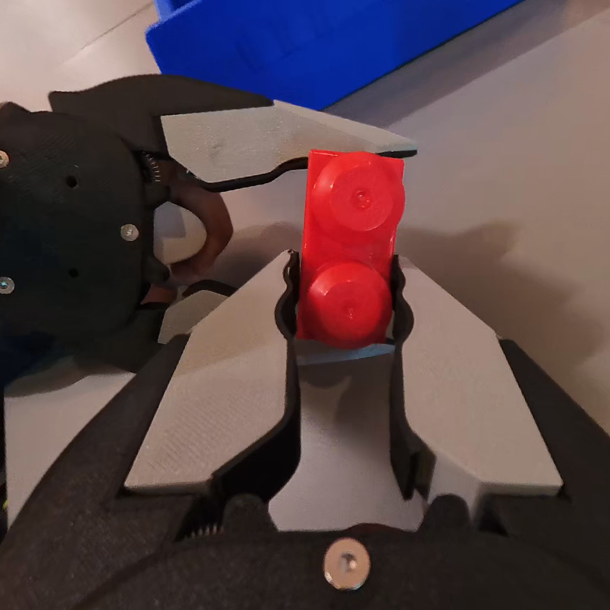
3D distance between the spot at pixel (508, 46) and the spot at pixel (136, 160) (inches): 10.0
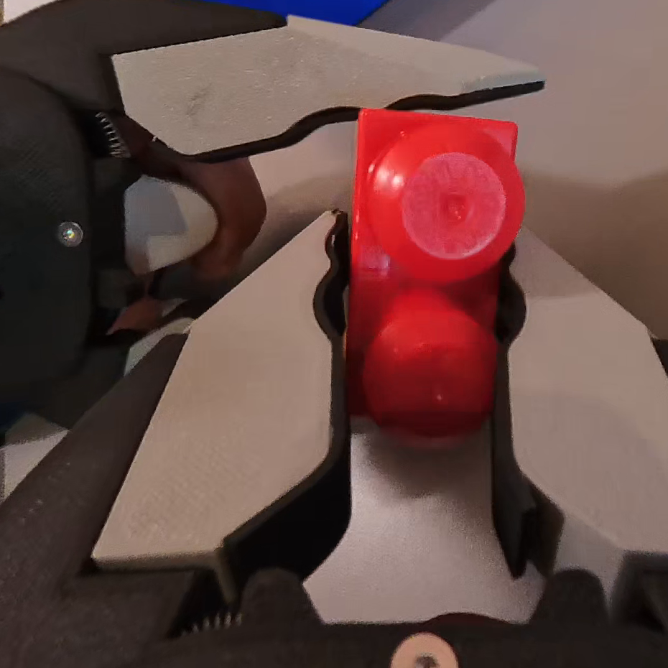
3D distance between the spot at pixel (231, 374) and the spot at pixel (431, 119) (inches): 2.3
